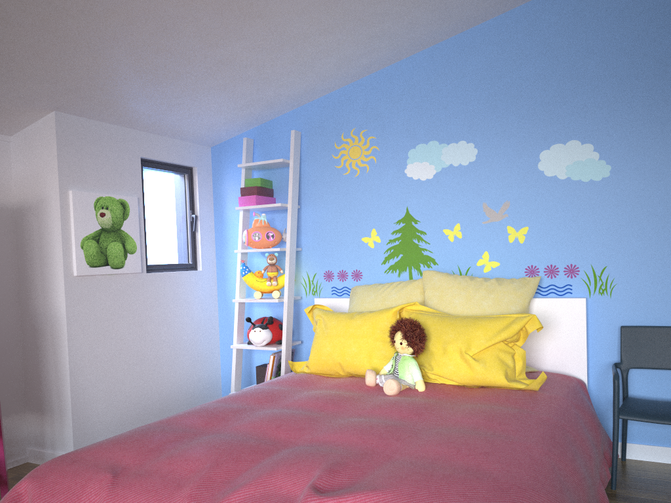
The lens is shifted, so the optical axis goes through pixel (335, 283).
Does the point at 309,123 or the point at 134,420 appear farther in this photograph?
the point at 309,123

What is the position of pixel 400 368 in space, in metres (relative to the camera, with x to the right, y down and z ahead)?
(0.28, 0.37, 2.55)

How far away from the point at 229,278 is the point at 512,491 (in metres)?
2.81

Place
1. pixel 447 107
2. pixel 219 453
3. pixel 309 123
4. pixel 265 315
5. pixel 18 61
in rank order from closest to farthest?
pixel 219 453
pixel 18 61
pixel 447 107
pixel 309 123
pixel 265 315

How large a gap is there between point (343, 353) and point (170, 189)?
1718 mm

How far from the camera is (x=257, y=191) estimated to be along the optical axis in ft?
11.8

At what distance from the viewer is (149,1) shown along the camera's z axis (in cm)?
224

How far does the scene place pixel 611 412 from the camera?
9.59ft

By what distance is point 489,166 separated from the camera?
3133 mm

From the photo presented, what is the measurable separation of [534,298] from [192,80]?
2076 millimetres

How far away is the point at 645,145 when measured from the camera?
279 cm

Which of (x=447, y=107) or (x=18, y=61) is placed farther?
(x=447, y=107)

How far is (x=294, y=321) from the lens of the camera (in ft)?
12.3

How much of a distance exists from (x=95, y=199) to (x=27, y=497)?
1798 millimetres

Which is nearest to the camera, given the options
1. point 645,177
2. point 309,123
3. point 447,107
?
point 645,177

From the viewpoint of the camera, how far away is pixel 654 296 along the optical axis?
280cm

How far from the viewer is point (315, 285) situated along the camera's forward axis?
367cm

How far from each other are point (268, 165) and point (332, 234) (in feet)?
1.94

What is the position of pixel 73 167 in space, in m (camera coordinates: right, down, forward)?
(-1.36, -0.60, 3.02)

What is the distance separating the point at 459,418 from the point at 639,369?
1.32m

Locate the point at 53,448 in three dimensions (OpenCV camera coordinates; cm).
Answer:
(-149, 88, 307)

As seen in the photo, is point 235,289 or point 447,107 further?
point 235,289

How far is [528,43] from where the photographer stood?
3.01 metres
